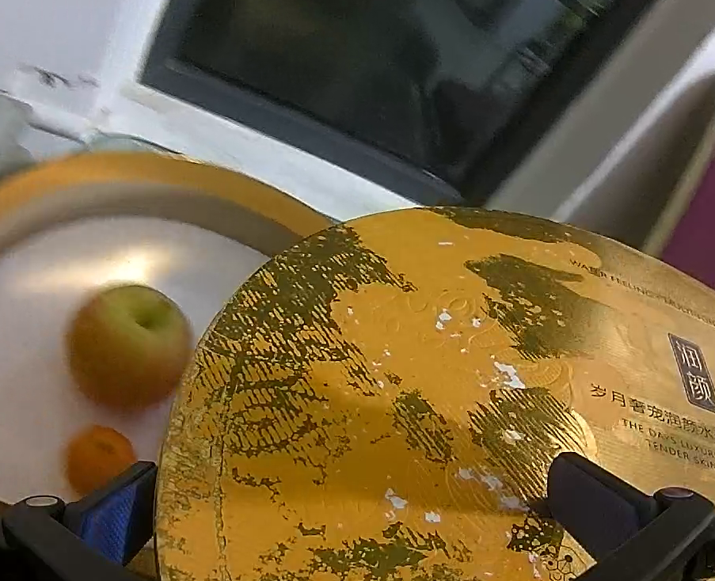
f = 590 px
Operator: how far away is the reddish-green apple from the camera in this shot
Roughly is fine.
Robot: Around 306mm.
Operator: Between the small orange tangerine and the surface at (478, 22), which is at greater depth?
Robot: The surface at (478, 22).
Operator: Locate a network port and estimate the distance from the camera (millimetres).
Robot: No network port in this image.
